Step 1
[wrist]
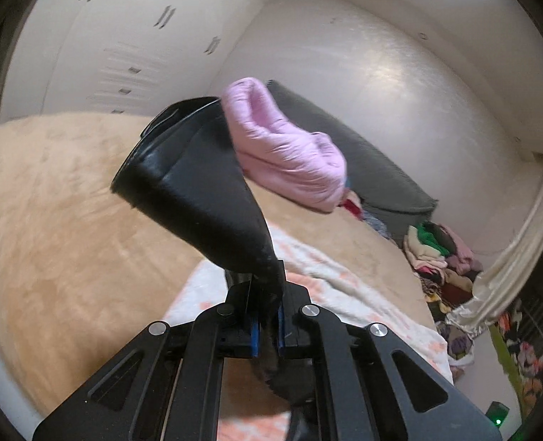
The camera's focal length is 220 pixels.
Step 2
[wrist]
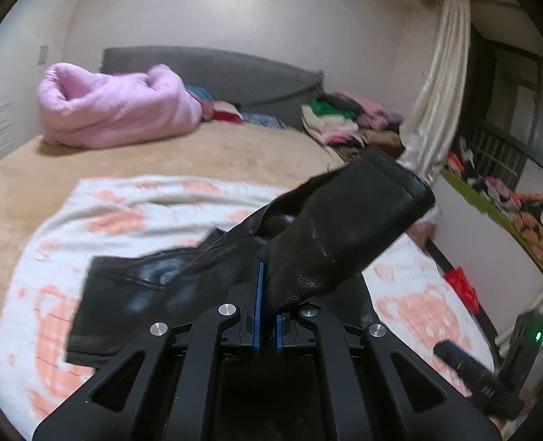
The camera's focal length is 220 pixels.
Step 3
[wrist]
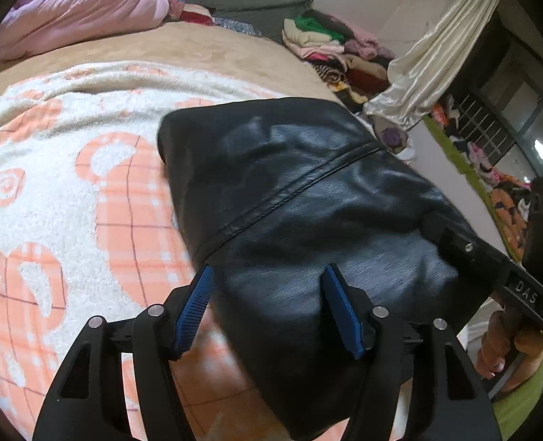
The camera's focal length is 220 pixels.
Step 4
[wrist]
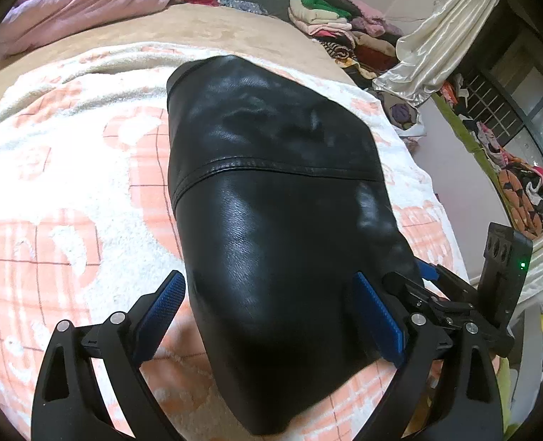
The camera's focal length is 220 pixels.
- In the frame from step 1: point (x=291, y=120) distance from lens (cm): 195
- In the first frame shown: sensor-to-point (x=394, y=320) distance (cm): 63
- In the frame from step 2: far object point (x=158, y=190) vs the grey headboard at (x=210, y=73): grey headboard at (x=210, y=73)
